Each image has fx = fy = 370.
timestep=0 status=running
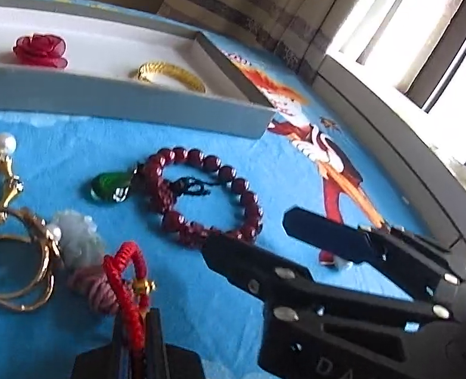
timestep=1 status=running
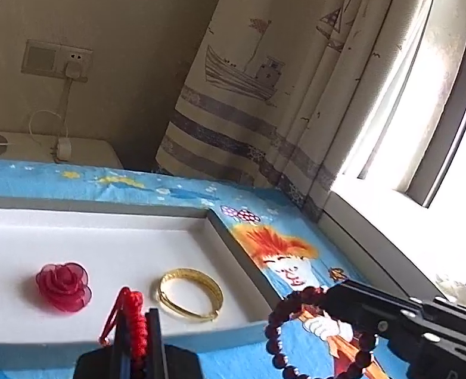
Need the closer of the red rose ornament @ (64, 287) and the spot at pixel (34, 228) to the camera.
The red rose ornament @ (64, 287), I think.

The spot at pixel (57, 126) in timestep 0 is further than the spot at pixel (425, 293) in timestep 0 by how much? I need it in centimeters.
Depth difference is 5 cm.

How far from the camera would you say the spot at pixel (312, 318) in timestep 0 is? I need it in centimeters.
I'd estimate 11 cm.

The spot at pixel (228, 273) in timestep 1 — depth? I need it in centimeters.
Close to 38 cm.

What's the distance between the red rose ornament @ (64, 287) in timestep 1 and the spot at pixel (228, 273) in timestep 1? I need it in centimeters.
Approximately 18 cm.

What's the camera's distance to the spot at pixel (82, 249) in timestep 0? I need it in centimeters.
That's 14 cm.

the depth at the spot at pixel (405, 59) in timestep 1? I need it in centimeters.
Its depth is about 64 cm.

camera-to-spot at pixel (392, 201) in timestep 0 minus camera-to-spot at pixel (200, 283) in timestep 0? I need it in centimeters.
It's 23 cm deeper.

